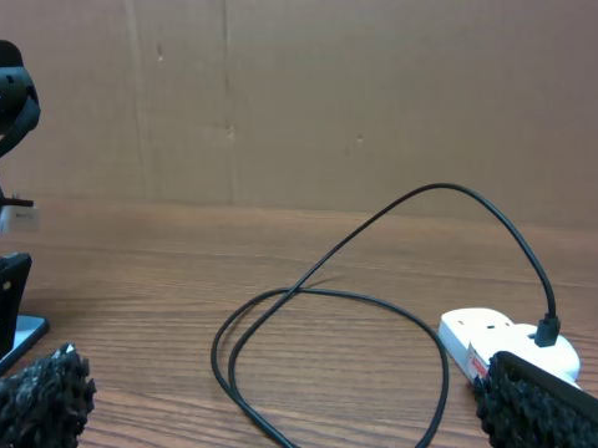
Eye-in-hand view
(1) i need the depth for the surface at (x=557, y=164)
(Unit: millimeters) A rough figure will do. Say it as you would aloud.
Solution: five hundred sixty-seven millimetres
(2) Is the surface at (x=553, y=281) less than 1100 millimetres out from the lens?
Solution: yes
(3) Estimate the camera's range to the surface at (x=258, y=41). (Unit: millimeters) A rough figure will do. Say it as you would aloud.
Solution: five hundred forty-nine millimetres
(4) Find the depth of the surface at (x=552, y=217). (Unit: millimeters) A rough figure will do. Say it as you would aloud.
Solution: five hundred ninety-nine millimetres
(5) Check whether the distance from the camera to the surface at (x=411, y=400) exceeds 200 millimetres.
Solution: yes
(6) Please compute the straight-line distance between the surface at (x=258, y=41) and the surface at (x=57, y=19). (Unit: millimeters) A rough figure will do. Say it as you would aloud.
Solution: two hundred ninety-five millimetres
(7) Depth of the surface at (x=518, y=375) from the viewer? (Unit: millimeters) A rough figure will do. Say it as you would aloud.
Solution: eighty-three millimetres
(8) depth from camera for the surface at (x=57, y=19)
(Unit: millimeters) A rough figure will do. Say it as you would aloud.
Solution: five hundred sixty-eight millimetres
